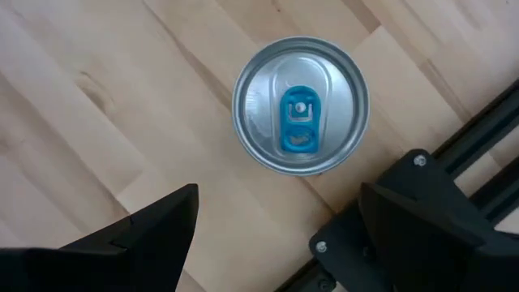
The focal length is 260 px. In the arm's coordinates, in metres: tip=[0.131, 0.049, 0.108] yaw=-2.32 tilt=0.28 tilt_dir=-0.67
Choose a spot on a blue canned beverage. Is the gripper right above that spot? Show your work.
Blue canned beverage: at (300, 105)
Going straight down, the gripper lands at: (272, 157)
Gap right in the image ≈ 0.006 m
Gap up in the image ≈ 0.036 m
Image right, in the arm's axes = (cos(yaw), sin(yaw)) = (cos(-2.32), sin(-2.32)) = (-0.681, -0.732)
Image up, in the arm's axes = (-sin(yaw), cos(yaw)) = (0.732, -0.681)
Move = gap right · image right + gap up · image up = 0.006 · (-0.681, -0.732) + 0.036 · (0.732, -0.681) = (0.022, -0.029) m
New position = tip + move = (0.131, 0.049) + (0.022, -0.029) = (0.153, 0.020) m
Distance to move = √(0.022² + (-0.029)²) = 0.036 m
Lined up (within 0.02 m)? 0.036 ≥ 0.02, so no
